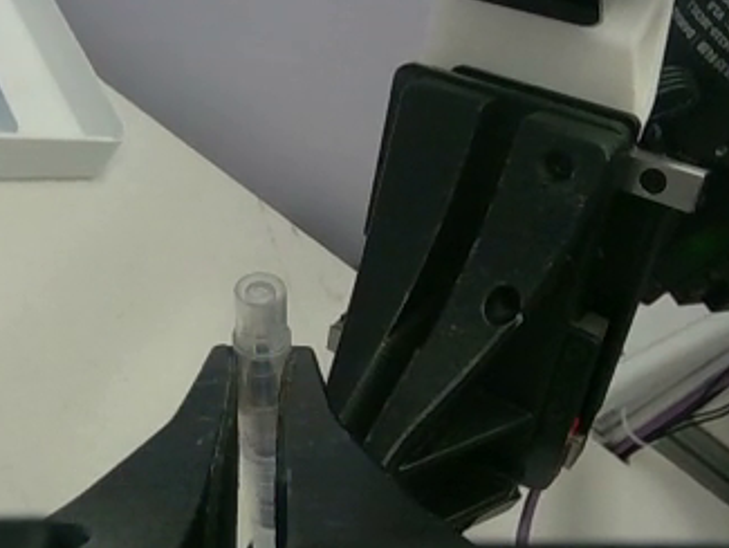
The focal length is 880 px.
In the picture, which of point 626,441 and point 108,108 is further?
point 626,441

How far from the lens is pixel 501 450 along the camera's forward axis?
0.229 m

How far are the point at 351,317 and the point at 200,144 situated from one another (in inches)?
25.03

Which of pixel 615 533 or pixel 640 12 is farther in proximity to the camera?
pixel 615 533

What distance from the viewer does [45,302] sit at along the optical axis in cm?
55.0

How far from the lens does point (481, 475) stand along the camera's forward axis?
232 mm

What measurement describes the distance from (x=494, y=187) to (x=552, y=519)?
58.6cm

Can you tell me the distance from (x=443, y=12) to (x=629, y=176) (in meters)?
0.063

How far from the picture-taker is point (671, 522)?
86.4 centimetres

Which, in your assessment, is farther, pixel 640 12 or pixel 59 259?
pixel 59 259

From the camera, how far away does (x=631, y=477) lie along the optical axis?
2.840 feet

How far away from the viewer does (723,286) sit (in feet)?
1.030

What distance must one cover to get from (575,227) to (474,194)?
29 mm

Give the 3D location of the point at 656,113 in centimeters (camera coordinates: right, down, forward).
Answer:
(8.5, -4.7, 26.2)

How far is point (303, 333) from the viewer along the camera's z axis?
0.697 m

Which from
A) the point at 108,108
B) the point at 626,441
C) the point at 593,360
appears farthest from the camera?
the point at 626,441

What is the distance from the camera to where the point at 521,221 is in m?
0.196

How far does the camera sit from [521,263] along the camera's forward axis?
0.195 meters

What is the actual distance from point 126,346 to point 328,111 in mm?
305

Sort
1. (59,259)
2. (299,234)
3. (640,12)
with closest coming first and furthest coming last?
(640,12) < (59,259) < (299,234)

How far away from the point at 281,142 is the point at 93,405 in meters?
0.349

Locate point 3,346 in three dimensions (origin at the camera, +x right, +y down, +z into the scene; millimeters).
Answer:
(-216, 44, 509)

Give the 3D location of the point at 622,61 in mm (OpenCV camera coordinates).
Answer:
(59, -49, 204)
